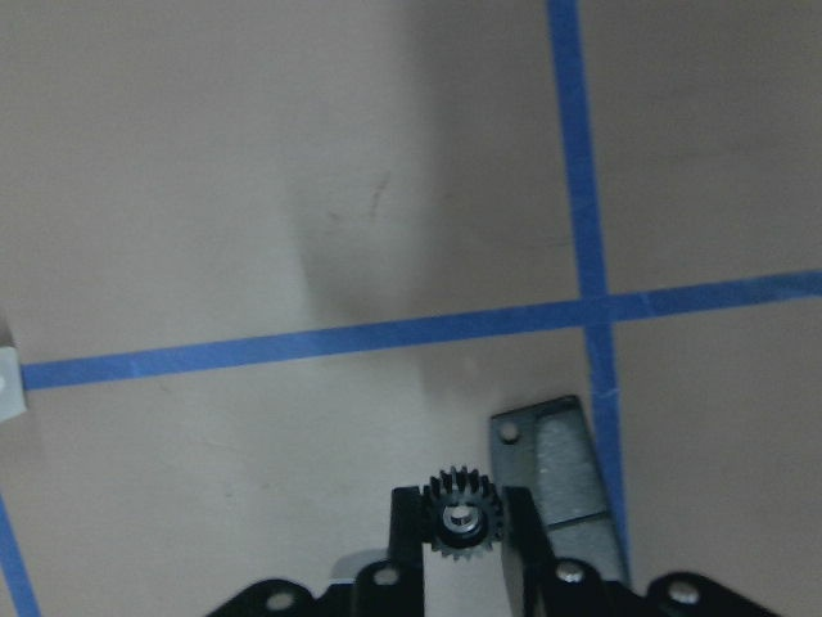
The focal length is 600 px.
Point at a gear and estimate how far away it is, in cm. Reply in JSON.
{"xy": [464, 507], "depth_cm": 14.7}
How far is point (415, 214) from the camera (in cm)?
20.8
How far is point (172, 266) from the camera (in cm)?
21.3
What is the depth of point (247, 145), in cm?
20.3
